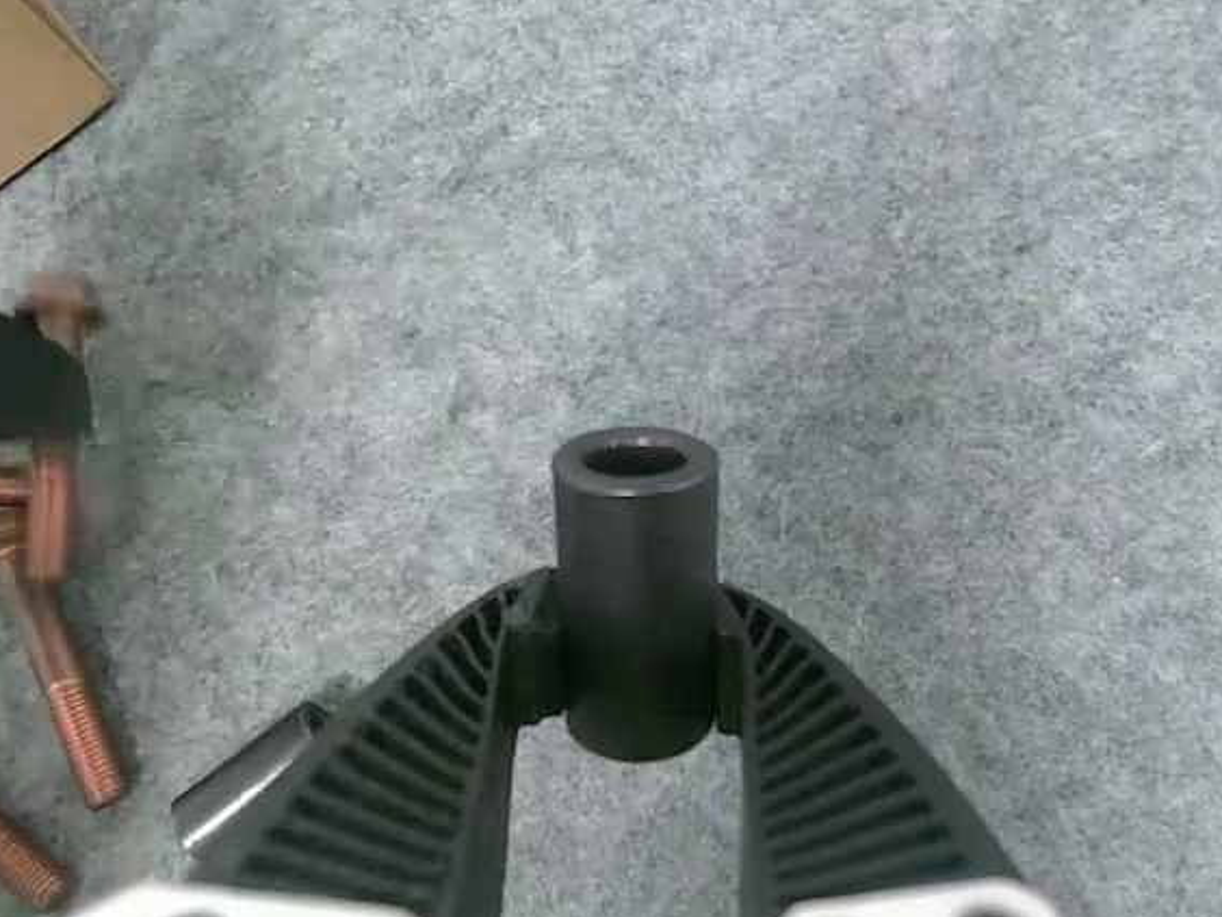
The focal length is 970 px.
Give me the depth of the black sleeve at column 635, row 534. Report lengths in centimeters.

About 11.0 cm.

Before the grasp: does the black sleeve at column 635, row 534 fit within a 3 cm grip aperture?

Yes.

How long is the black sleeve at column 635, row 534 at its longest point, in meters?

About 0.041 m.

